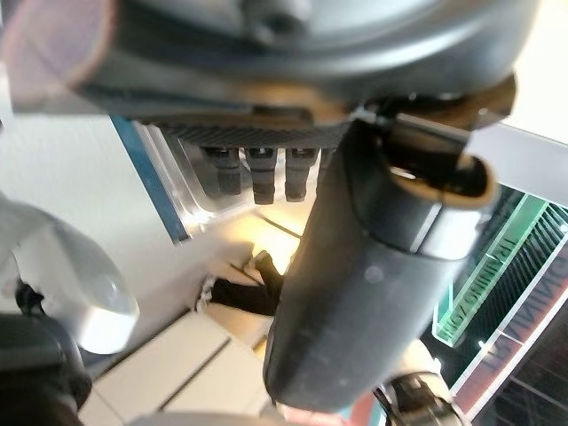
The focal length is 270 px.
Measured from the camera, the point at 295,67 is 45 millimeters away.
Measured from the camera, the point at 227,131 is 80 millimeters away.
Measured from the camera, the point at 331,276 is 61 millimeters away.
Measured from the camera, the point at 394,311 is 61 millimeters away.
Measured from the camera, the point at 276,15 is 39 millimeters away.
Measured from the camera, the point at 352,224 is 55 millimeters away.
